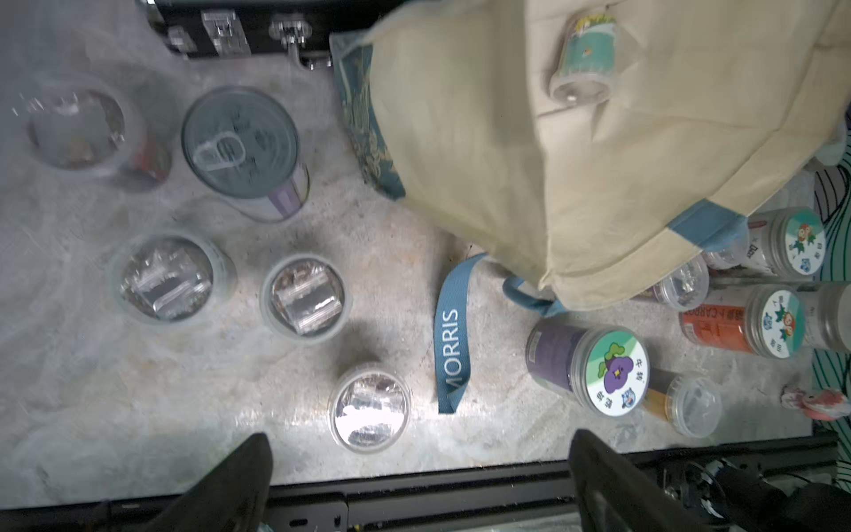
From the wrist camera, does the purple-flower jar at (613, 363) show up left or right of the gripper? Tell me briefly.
From what I can see, right.
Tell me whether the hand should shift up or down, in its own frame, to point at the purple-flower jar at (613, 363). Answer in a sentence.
You'd move down.
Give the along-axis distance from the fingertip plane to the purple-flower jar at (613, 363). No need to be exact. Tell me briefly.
About 0.15 metres, forward only.
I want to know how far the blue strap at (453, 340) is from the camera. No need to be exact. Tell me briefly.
About 0.32 metres.
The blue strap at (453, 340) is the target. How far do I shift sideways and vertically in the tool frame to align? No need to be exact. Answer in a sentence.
It's 0.04 metres right and 0.12 metres down.
